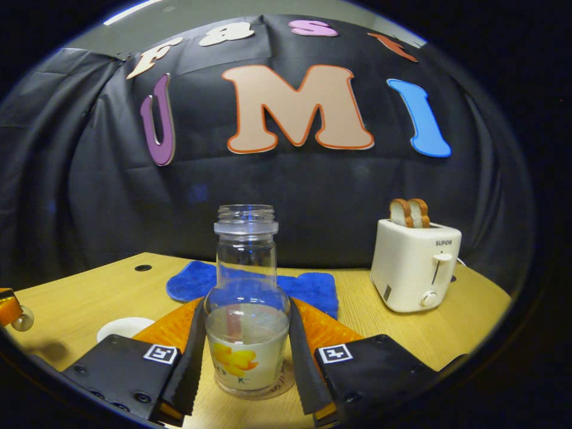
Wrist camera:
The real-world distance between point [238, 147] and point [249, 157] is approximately 4.1 centimetres.
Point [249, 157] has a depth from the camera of 45.1 centimetres.
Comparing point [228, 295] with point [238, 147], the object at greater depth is point [238, 147].
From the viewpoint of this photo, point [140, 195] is 51.9 centimetres away.
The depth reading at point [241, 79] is 39.3 centimetres.
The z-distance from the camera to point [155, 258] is 54.4 centimetres.
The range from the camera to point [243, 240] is 10.4 centimetres.
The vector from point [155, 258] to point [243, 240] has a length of 64.1 centimetres.
